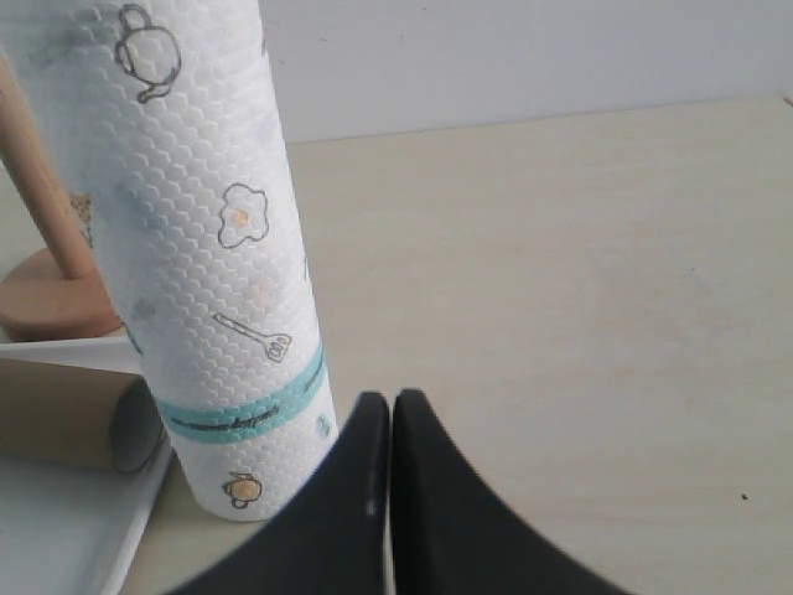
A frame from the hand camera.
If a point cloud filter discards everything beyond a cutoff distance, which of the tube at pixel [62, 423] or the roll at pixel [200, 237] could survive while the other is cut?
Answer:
The roll
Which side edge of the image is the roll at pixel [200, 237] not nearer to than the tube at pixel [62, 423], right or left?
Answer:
Left
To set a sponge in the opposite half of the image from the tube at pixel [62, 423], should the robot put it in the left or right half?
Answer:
Right
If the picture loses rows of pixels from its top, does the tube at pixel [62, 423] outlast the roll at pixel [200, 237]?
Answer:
Yes
